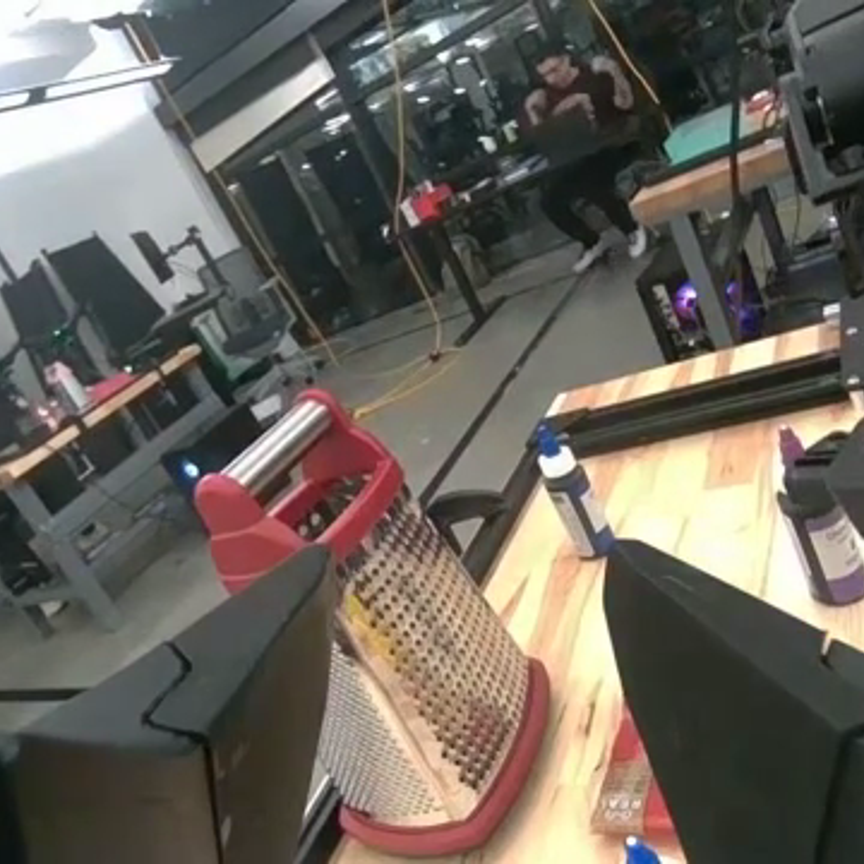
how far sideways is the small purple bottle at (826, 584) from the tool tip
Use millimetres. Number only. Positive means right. 247
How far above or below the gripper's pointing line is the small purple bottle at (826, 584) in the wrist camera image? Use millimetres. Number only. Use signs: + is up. -191
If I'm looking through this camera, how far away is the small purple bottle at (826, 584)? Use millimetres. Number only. 477
